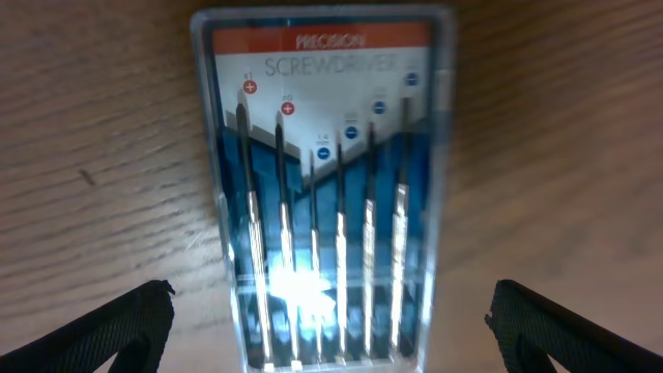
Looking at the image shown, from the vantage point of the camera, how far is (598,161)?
12.3 cm

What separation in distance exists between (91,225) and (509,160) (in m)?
0.15

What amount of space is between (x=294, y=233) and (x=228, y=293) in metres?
0.04

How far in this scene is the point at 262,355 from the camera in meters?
0.13

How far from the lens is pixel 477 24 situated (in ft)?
0.34

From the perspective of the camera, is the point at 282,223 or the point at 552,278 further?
the point at 552,278

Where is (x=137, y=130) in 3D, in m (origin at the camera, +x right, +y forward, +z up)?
(-0.062, 0.108, 0.018)

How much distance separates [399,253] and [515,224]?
0.161 feet

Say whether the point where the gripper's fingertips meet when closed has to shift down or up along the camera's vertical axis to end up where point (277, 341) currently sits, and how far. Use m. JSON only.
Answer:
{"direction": "down", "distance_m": 0.026}

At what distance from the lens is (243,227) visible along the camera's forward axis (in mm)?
113

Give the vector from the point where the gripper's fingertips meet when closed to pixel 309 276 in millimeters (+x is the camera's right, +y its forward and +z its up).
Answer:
(-7, 26, 2)

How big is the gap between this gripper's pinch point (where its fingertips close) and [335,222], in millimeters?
30

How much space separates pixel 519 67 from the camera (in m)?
0.11

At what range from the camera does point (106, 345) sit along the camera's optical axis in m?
0.07

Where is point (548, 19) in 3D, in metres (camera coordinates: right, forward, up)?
(0.070, 0.105, 0.052)

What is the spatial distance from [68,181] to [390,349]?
0.435 feet

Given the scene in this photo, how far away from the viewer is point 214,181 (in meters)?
0.12

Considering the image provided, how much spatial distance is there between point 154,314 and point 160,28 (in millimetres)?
81

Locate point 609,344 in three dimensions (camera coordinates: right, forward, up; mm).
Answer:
(54, 63, -30)

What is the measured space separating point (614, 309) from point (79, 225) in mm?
221

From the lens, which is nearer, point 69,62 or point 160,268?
point 69,62

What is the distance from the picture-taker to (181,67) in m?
0.10

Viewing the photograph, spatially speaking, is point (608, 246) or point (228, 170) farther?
point (608, 246)

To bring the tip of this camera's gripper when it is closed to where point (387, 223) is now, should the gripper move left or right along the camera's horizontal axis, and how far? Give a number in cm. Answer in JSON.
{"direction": "right", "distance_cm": 2.1}

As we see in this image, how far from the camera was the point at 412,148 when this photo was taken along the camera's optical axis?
111 mm
